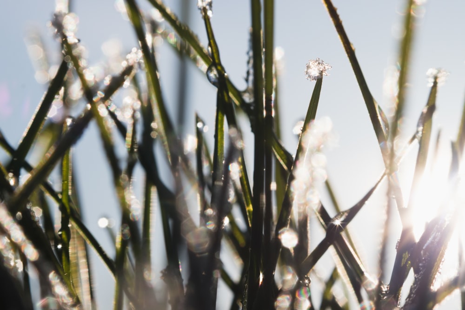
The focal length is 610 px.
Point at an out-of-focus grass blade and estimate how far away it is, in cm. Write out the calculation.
Position in the image: (406, 212)
Edges: (395, 298), (435, 76)
Apparent size = sqrt((435 - 395)^2 + (298 - 76)^2) = 226 px
Actual size ≈ 3.5 cm
Distance from the camera = focal length * actual size / apparent size = 610 * 3.5 / 226 = 9.4 cm
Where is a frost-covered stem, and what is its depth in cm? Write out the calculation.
Position in the image: (65, 209)
Edges: (68, 119), (68, 279)
Apparent size = 279 - 119 = 160 px
Actual size ≈ 2.7 cm
Distance from the camera = focal length * actual size / apparent size = 610 * 2.7 / 160 = 10.3 cm
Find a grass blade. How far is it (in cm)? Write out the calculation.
Position in the image: (38, 119)
Edges: (12, 171), (67, 62)
Apparent size = sqrt((67 - 12)^2 + (171 - 62)^2) = 122 px
Actual size ≈ 2.0 cm
Distance from the camera = focal length * actual size / apparent size = 610 * 2.0 / 122 = 10.0 cm
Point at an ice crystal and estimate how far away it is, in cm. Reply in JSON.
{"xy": [316, 69], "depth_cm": 11.1}
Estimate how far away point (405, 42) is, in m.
0.09
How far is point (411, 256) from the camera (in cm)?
9.2
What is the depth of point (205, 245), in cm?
8.8
